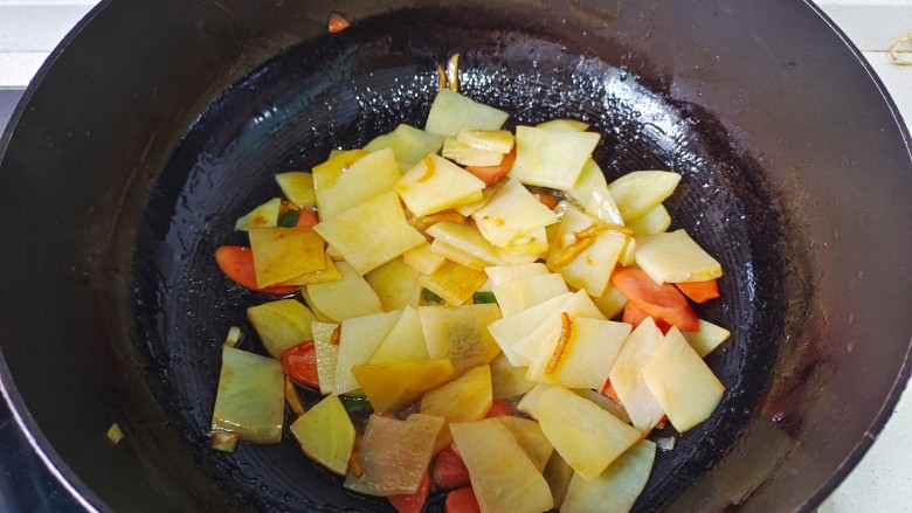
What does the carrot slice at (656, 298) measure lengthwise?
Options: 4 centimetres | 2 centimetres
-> 4 centimetres
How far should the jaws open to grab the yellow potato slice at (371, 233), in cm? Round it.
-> 3 centimetres
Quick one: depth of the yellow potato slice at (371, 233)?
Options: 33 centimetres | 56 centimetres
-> 33 centimetres
